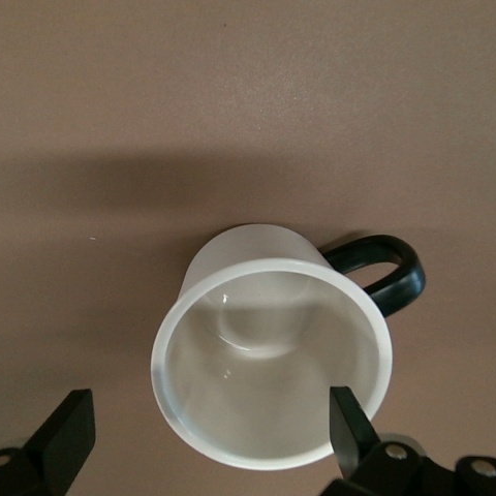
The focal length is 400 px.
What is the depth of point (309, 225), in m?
0.227
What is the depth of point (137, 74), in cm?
20.3
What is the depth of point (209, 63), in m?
0.202
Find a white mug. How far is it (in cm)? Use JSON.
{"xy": [267, 328], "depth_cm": 24.2}
